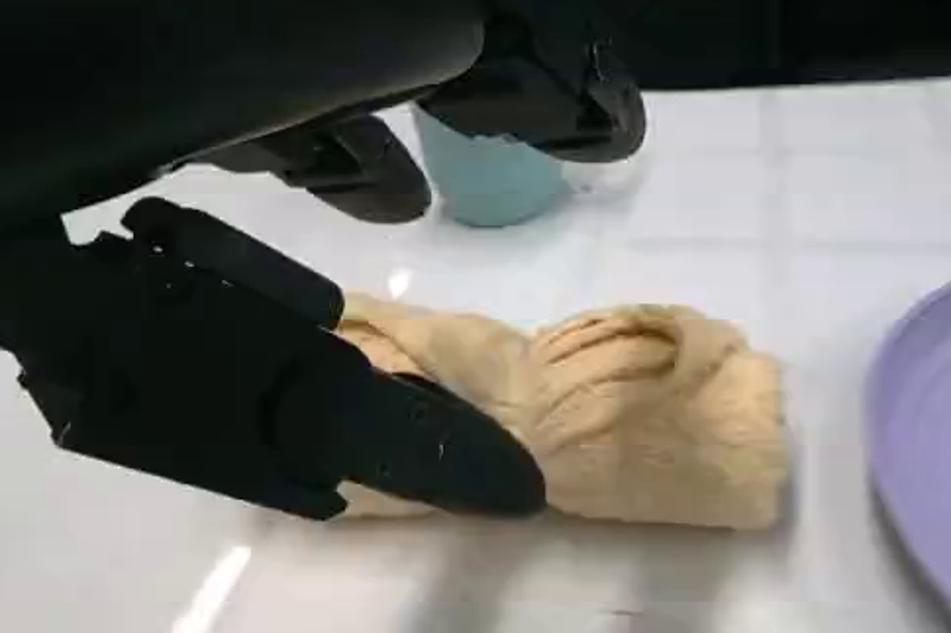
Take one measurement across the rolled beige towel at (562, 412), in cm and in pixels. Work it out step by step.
Physical size ≈ 5.8 cm
Edges: (556, 508), (569, 318)
Size in the image = sqrt((569 - 556)^2 + (508 - 318)^2) = 190 px
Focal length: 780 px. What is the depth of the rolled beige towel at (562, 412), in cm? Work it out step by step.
Depth = focal length * physical size / size in the image = 780 * 5.8 / 190 = 23.8 cm
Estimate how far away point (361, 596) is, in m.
0.24
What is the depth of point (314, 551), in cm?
25.5
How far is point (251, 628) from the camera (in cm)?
23.6
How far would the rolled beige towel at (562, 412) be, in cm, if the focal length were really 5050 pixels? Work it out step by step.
Depth = focal length * physical size / size in the image = 5050 * 5.8 / 190 = 154.2 cm
